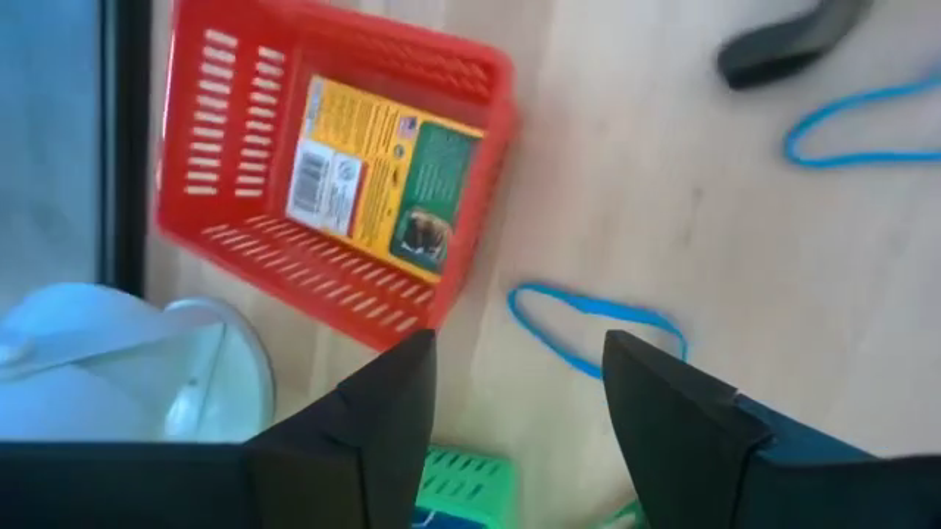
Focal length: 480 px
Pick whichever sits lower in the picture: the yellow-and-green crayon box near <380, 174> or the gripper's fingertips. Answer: In the picture, the gripper's fingertips appear lower than the yellow-and-green crayon box near <380, 174>.
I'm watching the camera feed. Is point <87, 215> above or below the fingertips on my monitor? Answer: In the photo, point <87, 215> is above the fingertips.
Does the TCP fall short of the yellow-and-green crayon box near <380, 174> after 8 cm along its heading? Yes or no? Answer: Yes.
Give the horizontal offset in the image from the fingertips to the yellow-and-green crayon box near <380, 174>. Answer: 5 cm left or so.
